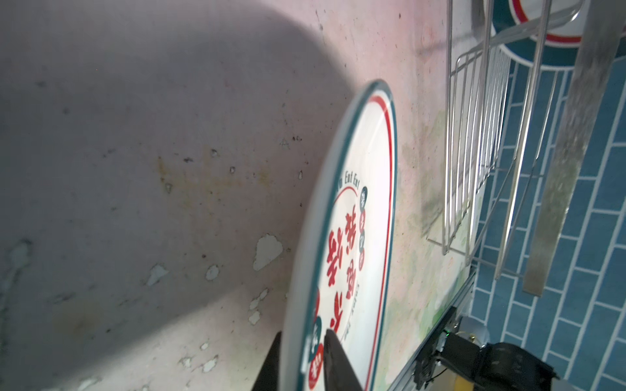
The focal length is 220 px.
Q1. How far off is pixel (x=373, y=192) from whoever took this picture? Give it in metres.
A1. 0.172

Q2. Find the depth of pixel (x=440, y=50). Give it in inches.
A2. 9.2

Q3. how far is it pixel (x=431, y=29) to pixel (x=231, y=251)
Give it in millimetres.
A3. 264

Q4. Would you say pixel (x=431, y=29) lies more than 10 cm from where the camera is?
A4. Yes.

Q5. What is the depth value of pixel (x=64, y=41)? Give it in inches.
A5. 2.6

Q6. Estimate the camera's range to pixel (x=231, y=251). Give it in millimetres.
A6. 112

